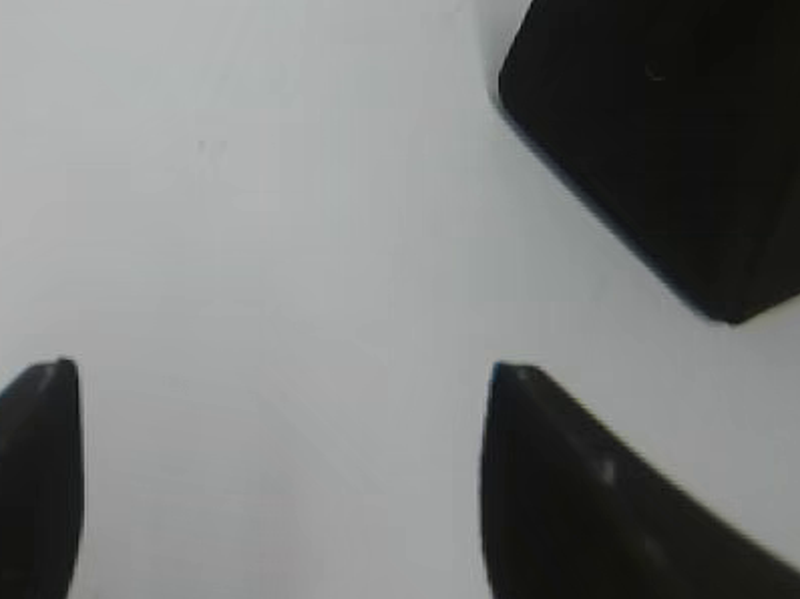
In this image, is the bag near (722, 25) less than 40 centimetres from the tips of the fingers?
Yep
